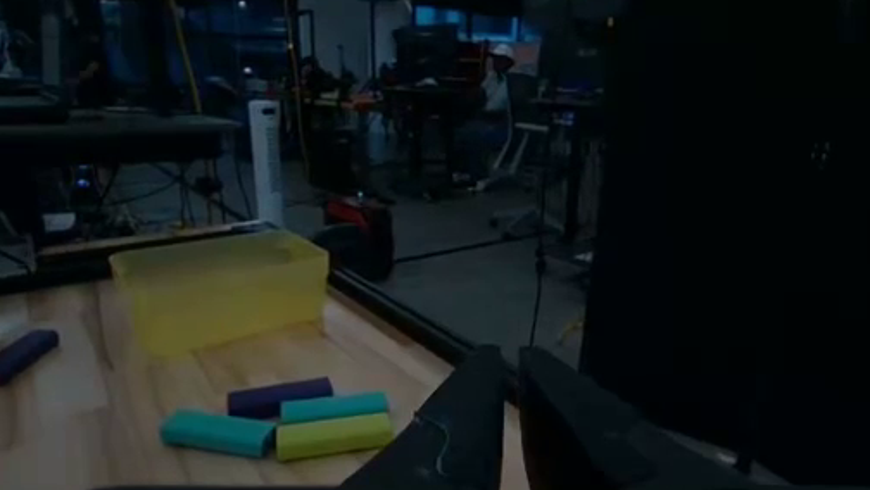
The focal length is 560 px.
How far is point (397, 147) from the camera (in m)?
4.682
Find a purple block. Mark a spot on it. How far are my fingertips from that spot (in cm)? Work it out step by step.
Where the fingertips would meet: at (511, 370), depth ~ 10.9 cm
Purple block: at (251, 402), depth ~ 40.4 cm
Forward = object depth - fingertip depth = 40.4 - 10.9 = 29.5 cm
Right of the fingertips ~ -15.9 cm
Down from the fingertips ~ 7.4 cm
Straight-line distance = sqrt(forward**2 + right**2 + down**2) = sqrt(29.5**2 + (-15.9)**2 + 7.4**2) = 34.3 cm
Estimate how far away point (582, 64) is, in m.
2.852
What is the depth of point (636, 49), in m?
1.473
